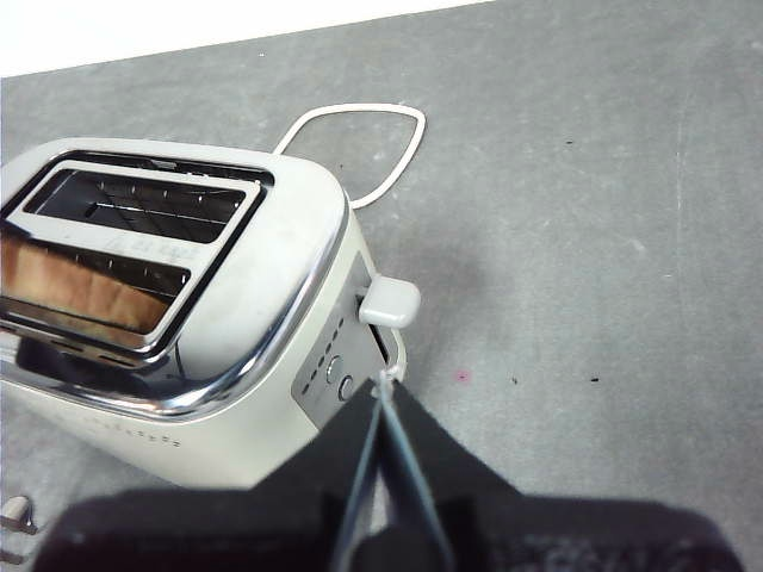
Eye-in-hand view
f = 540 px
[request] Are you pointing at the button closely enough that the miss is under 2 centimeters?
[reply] nope
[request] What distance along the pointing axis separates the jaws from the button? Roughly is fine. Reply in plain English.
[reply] Roughly 14 centimeters ahead of the tips.
